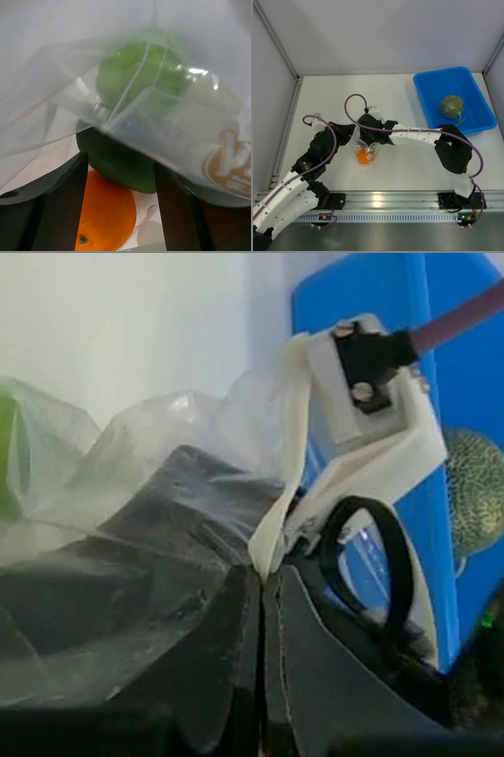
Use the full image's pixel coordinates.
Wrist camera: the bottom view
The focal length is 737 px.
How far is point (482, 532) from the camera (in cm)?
59.4
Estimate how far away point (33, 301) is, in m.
0.388
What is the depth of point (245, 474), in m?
0.193
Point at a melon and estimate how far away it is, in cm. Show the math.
Location: (480, 489)
Edges: (477, 433), (487, 549)
Span in the image = √((487 - 477)² + (549 - 433)²) = 116 px
Actual span ≈ 9.6 cm
Depth = focal length · actual span / span in the image = 737 · 9.6 / 116 = 61.0 cm
